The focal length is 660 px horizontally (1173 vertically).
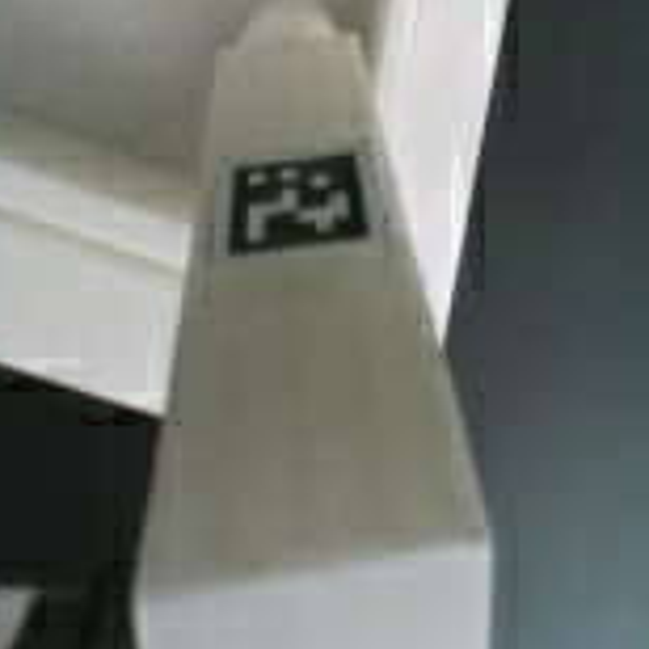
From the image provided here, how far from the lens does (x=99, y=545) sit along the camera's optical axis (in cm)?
21.5

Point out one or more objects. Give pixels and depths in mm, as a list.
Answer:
- leg (301, 453): 69 mm

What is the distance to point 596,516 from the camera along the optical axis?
0.736 ft

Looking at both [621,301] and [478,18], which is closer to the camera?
[478,18]

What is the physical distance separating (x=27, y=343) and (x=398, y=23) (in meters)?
0.10

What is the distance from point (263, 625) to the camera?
62mm

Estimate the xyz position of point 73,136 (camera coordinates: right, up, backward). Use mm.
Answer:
(-68, 29, -185)

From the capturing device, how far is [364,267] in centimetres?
8.9

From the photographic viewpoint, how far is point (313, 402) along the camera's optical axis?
2.88 inches

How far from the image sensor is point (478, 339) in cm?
20.9

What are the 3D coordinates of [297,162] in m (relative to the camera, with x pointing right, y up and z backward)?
(-0.005, 0.015, -0.111)

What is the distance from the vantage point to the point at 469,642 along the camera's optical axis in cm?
6.3

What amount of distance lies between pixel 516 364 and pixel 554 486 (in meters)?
0.03

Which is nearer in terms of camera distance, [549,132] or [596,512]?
[549,132]

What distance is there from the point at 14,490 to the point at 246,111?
127 mm

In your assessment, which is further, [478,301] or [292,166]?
[478,301]

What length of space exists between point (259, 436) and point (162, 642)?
0.60 inches

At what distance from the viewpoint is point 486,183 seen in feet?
0.65
